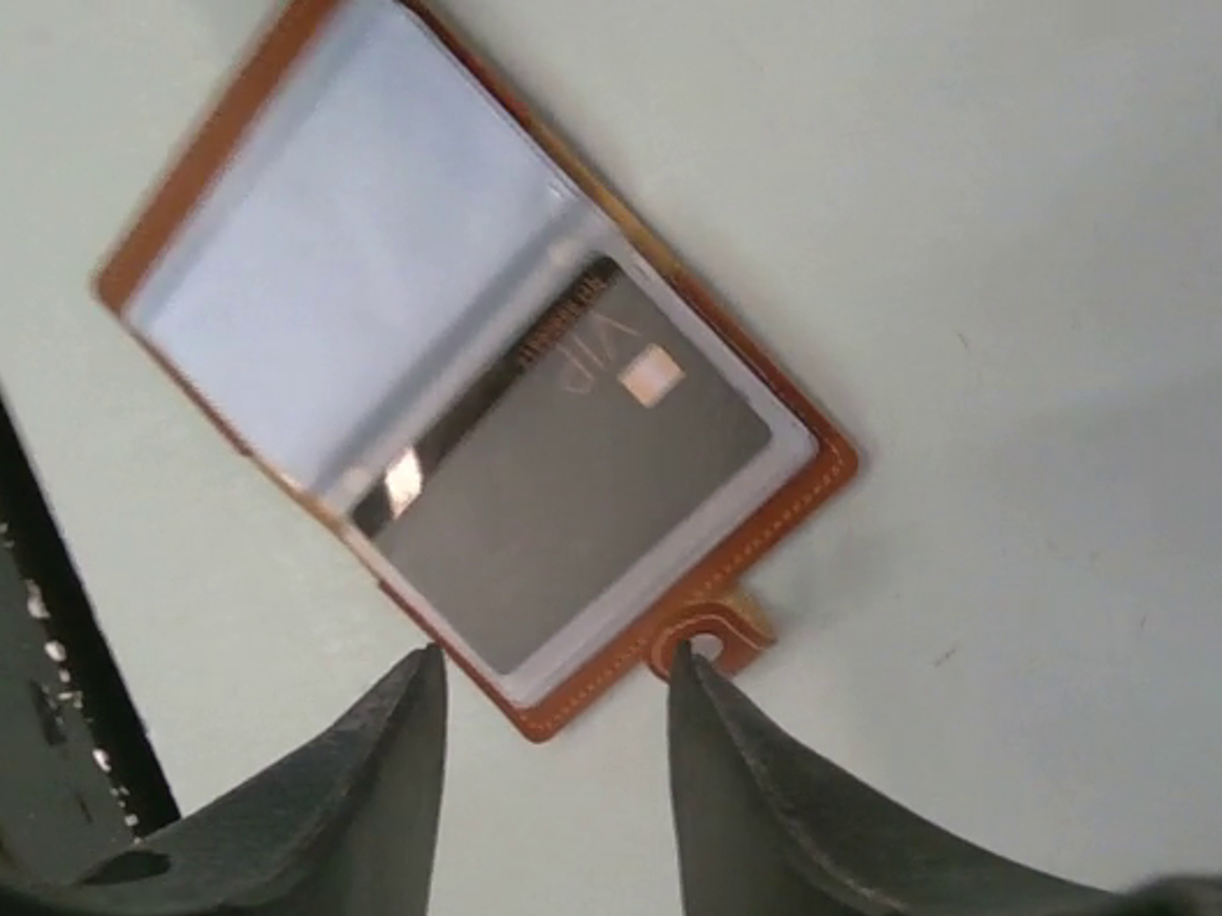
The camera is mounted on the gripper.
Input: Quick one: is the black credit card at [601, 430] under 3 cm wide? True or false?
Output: False
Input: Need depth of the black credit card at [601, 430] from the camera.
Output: 217 mm
